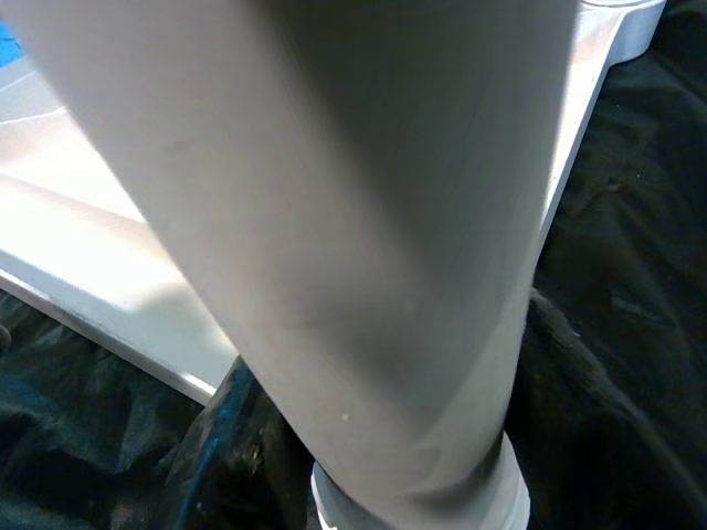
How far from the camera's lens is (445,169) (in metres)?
0.047

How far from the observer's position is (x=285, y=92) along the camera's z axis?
40 mm

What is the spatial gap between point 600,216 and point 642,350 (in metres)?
0.073

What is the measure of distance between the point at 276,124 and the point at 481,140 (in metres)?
0.021

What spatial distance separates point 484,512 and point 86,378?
0.490ft

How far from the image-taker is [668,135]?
0.250 meters

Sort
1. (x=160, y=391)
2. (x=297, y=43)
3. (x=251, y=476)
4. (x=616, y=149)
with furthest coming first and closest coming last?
(x=616, y=149)
(x=160, y=391)
(x=251, y=476)
(x=297, y=43)

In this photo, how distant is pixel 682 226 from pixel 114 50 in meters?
0.234

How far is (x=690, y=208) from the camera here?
0.690ft

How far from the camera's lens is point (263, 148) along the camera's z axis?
44 mm

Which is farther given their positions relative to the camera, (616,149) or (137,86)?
(616,149)

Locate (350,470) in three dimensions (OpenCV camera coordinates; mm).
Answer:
(0, 30, 62)

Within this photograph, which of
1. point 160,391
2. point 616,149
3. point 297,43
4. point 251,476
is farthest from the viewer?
point 616,149

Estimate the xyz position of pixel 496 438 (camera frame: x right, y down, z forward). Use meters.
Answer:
(0.021, 0.027, 0.067)

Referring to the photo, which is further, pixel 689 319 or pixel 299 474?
pixel 689 319

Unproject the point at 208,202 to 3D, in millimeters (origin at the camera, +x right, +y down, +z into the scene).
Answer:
(-16, -6, 49)

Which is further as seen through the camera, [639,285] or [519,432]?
[639,285]

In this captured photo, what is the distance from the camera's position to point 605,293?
0.562 ft

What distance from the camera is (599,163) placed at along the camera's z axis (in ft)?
0.761

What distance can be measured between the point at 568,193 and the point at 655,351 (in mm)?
89

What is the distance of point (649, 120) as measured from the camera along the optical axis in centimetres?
25.7

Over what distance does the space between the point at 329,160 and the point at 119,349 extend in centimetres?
15.7

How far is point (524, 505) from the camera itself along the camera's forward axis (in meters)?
0.075
